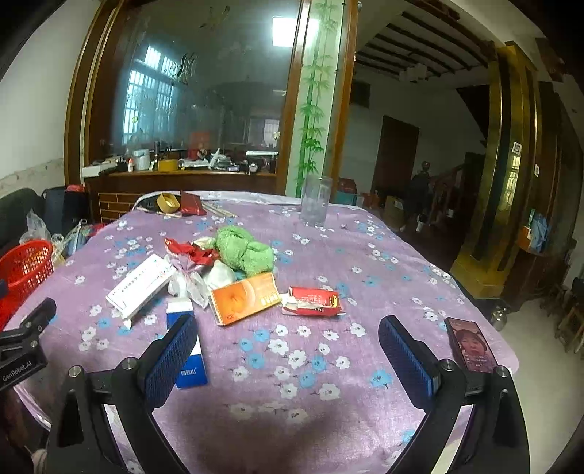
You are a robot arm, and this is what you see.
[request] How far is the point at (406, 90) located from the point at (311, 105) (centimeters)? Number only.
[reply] 432.1
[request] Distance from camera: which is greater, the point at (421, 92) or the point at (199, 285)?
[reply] point at (421, 92)
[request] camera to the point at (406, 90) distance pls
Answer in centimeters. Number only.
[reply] 338.0
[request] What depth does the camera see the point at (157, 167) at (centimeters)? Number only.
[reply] 101.4
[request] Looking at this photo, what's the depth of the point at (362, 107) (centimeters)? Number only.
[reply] 364.4
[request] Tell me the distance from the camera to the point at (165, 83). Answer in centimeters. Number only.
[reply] 86.4
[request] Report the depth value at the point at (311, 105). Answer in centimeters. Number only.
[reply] 100.5
